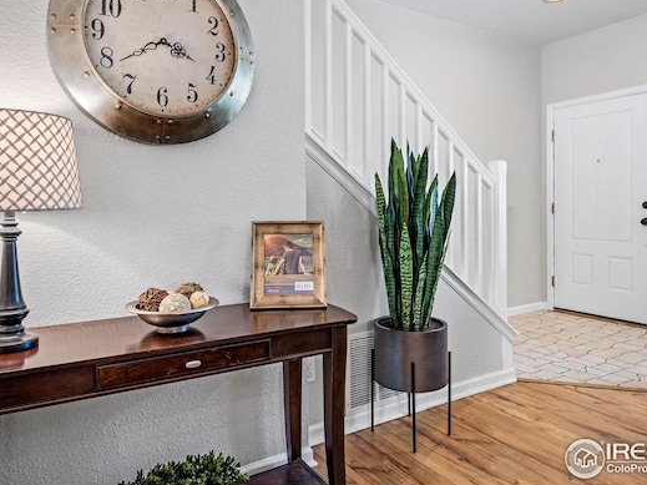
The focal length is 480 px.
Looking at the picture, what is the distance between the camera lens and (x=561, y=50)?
15.3ft

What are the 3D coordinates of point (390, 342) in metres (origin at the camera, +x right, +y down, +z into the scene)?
(0.31, 0.45, 2.21)

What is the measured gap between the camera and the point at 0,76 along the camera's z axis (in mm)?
1416

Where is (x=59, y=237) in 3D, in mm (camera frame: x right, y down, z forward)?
(-834, -16, 1517)

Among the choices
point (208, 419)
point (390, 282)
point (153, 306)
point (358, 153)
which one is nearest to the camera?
point (153, 306)

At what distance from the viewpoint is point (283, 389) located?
195 cm

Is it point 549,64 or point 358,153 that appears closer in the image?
point 358,153

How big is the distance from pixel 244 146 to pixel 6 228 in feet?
2.82

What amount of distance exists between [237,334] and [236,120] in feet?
2.75

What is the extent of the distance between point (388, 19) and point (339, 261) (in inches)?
93.4

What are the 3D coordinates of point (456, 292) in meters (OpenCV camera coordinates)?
(0.75, 0.28, 2.74)

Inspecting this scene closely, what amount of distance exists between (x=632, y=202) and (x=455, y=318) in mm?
2588

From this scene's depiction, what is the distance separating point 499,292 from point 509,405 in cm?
65

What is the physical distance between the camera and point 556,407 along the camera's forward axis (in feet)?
8.48

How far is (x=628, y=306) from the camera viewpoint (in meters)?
4.31

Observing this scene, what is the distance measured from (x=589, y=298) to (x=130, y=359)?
14.8ft

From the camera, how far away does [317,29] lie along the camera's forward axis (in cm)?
332

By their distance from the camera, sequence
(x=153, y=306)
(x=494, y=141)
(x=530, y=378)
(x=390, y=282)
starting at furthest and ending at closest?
1. (x=494, y=141)
2. (x=530, y=378)
3. (x=390, y=282)
4. (x=153, y=306)

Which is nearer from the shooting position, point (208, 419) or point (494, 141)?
point (208, 419)

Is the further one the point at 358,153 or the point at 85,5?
the point at 358,153

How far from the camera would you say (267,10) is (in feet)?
6.19

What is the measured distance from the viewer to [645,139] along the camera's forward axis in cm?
413

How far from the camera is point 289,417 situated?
192 centimetres
